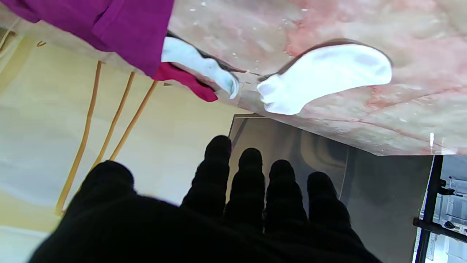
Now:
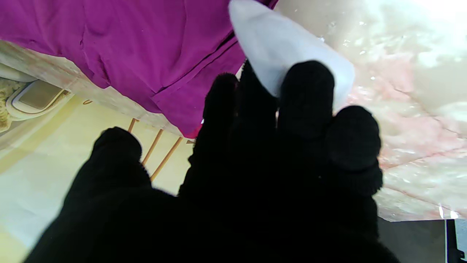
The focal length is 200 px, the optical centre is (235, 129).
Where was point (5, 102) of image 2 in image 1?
out of view
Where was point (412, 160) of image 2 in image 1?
[416, 98]
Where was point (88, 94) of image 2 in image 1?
[36, 34]
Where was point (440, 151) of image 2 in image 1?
[454, 86]
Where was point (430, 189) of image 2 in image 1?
[428, 128]
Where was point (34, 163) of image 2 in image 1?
[1, 118]
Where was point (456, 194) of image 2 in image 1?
[457, 133]
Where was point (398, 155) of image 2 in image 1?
[399, 91]
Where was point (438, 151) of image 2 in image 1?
[452, 86]
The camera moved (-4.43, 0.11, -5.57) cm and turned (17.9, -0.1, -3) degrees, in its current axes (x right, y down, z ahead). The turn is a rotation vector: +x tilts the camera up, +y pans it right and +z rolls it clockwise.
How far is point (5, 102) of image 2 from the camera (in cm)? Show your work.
In image 1: out of view, so can't triangulate
Depth by eye ≈ 57.3 cm
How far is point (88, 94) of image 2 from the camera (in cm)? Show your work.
In image 1: (36, 34)
Lens distortion: too large to triangulate
Depth by eye ≈ 58.5 cm
